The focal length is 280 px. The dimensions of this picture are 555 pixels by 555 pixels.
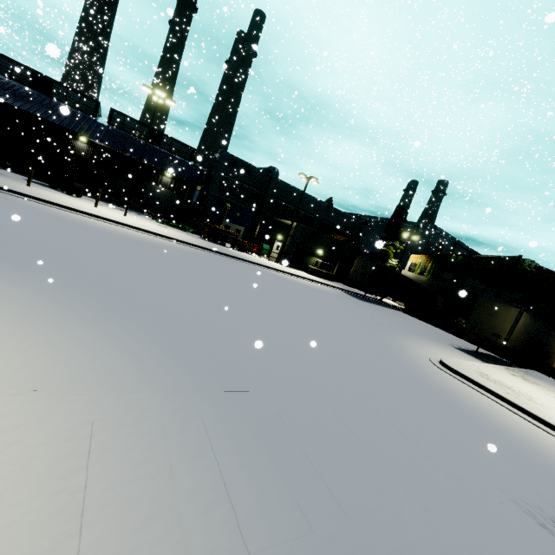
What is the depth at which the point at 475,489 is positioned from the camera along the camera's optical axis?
16.1ft

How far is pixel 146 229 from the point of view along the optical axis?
777 inches

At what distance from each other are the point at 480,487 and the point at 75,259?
1182cm

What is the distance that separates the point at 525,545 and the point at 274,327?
23.2ft

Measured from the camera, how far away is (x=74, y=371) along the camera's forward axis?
4.15 m

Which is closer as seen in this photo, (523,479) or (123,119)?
(523,479)

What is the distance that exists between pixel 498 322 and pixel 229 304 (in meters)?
18.3

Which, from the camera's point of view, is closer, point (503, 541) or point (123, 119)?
point (503, 541)

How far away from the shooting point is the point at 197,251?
20.1 metres

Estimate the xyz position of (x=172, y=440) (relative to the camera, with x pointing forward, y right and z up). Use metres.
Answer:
(3.59, -1.36, -2.10)

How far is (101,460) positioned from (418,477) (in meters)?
4.78

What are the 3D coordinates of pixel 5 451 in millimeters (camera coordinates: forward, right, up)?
(2752, -2696, -1724)

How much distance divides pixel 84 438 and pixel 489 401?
41.4 feet

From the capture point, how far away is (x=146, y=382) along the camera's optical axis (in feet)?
14.7

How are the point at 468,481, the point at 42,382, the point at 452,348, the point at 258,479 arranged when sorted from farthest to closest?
the point at 452,348, the point at 468,481, the point at 42,382, the point at 258,479

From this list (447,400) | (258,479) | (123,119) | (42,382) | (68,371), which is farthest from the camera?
(123,119)

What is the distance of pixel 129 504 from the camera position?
106 inches

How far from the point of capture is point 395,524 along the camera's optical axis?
11.7ft

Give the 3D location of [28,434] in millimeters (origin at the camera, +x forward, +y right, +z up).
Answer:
(2986, -2683, -1694)

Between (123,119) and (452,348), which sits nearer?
(452,348)

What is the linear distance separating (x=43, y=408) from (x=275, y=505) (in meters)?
3.02

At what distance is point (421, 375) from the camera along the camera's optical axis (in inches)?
413

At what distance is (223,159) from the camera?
3244 centimetres
